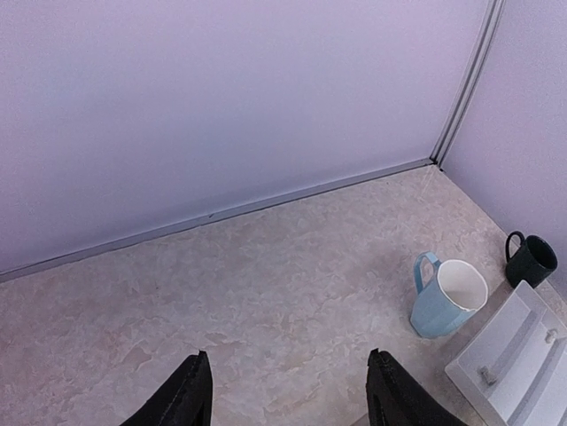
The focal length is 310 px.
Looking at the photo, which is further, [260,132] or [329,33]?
[260,132]

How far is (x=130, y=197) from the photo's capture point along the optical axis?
17.91 inches

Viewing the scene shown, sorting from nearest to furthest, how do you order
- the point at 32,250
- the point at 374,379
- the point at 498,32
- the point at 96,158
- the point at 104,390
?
1. the point at 374,379
2. the point at 104,390
3. the point at 96,158
4. the point at 32,250
5. the point at 498,32

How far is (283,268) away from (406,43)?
0.467 metres

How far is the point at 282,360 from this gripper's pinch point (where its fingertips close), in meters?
0.317

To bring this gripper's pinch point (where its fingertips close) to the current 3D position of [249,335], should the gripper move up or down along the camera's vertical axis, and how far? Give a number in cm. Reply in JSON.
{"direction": "down", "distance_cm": 11.4}

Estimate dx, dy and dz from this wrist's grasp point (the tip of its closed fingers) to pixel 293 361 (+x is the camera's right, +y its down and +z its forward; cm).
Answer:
(1.1, 14.3, 28.4)

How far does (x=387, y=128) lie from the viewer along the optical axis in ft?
2.122

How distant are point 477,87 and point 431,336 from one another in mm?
624

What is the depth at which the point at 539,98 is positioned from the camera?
1.674 feet

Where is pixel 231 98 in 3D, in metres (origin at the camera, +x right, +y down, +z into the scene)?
(-0.077, -0.166, 0.431)

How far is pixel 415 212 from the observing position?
0.621m

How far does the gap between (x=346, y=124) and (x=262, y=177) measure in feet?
0.631

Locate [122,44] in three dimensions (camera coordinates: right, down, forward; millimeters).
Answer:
(-193, -200, 301)

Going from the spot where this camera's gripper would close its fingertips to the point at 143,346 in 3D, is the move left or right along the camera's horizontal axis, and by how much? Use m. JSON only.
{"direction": "left", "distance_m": 0.189}

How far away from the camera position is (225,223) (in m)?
0.538

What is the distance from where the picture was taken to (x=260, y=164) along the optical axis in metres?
0.546

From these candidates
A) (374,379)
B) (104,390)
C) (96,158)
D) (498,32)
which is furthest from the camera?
(498,32)

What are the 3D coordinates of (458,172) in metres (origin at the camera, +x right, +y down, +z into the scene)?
(0.489, -0.114, 0.784)

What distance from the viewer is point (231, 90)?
0.421 meters

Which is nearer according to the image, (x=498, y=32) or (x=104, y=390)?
(x=104, y=390)

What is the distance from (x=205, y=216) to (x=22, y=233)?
32.9 centimetres

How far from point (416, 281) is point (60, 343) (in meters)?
0.530

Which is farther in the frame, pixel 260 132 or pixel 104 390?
pixel 260 132

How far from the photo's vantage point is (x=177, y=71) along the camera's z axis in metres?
0.362

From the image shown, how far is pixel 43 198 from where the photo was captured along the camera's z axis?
0.367 meters

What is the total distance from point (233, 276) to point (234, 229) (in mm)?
95
